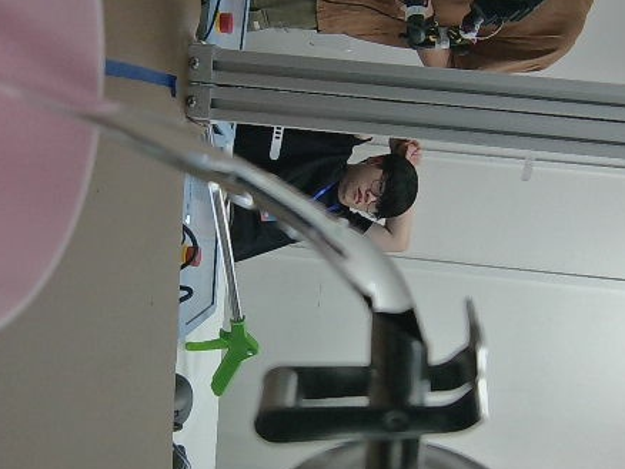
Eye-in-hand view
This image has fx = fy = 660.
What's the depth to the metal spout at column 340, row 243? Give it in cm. approx. 21.3 centimeters
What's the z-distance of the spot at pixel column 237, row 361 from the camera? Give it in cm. approx. 108.0 centimeters
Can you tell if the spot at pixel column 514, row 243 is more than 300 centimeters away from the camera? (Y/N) N
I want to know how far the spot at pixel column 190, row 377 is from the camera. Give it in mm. approx. 1134 millimeters
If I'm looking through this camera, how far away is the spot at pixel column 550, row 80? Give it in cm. approx. 54.6 centimeters
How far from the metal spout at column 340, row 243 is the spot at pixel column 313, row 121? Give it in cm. approx. 37.2 centimeters
